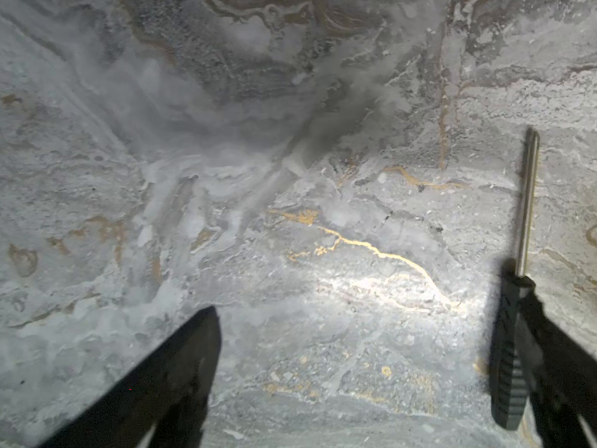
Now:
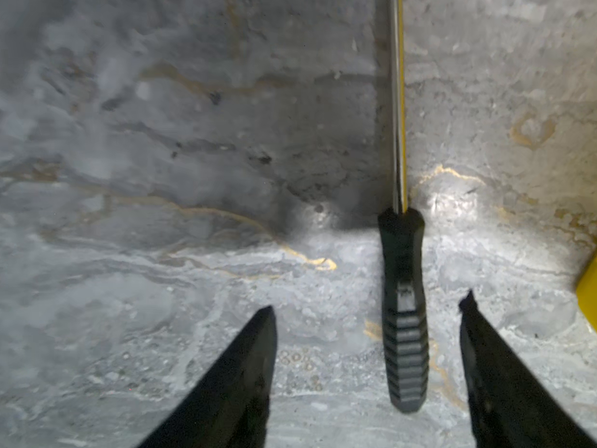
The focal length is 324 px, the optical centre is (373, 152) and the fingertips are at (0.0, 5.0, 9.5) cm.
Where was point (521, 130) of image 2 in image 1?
[591, 234]
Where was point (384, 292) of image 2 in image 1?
[493, 335]
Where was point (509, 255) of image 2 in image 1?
[578, 319]
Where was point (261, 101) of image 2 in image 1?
[446, 194]
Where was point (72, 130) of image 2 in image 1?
[333, 194]
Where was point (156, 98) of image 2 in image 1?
[388, 183]
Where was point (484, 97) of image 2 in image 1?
[571, 211]
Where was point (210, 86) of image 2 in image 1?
[420, 181]
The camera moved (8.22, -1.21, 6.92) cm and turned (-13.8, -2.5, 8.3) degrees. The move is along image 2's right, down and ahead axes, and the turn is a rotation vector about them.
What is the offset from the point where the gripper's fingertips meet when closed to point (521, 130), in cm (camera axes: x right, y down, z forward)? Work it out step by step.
Match in image 1: (591, 234)
Lens distortion: small
Corrected for the turn = (591, 234) rotated by (13.8, 2.5, -8.3) degrees = (612, 122)
Shift in x = 612 - 521 = 91 px
Pixels from centre = 612 - 373 = 239 px
Depth = (focal length * move right - pixels from centre * move ahead) / shift = (324 * 8.22 - 239 * 6.92) / 91 = (2663.28 - 1653.88) / 91 = 1009.4 / 91 = 11.1 cm
Right of the camera = (x - centre x) * depth / focal length = (521 - 373) * 11.1 / 324 = 5.1 cm
Down from the camera = (y - centre y) * depth / focal length = (130 - 152) * 11.1 / 324 = -0.8 cm
From the fingertips = (right, down, depth) - fingertips = (5.1, -0.8, 11.1) - (0.0, 5.0, 9.5) = (5.1, -5.8, 1.6) cm
Between the fingers? no
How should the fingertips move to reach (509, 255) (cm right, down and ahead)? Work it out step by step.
Match in image 1: (578, 319)
Lens distortion: small
Corrected for the turn = (578, 319) rotated by (13.8, 2.5, -8.3) degrees = (597, 203)
Shift in x = 597 - 509 = 88 px
Pixels from centre = 597 - 373 = 224 px
Depth = (focal length * move right - pixels from centre * move ahead) / shift = (324 * 8.22 - 224 * 6.92) / 88 = (2663.28 - 1550.08) / 88 = 1113.2 / 88 = 12.7 cm
Right of the camera ≈ 5.3 cm
Down from the camera ≈ 3.7 cm
From the fingertips = (right, down, depth) - fingertips = (5.3, 3.7, 12.7) - (0.0, 5.0, 9.5) = (5.3, -1.3, 3.2) cm
Between the fingers? no
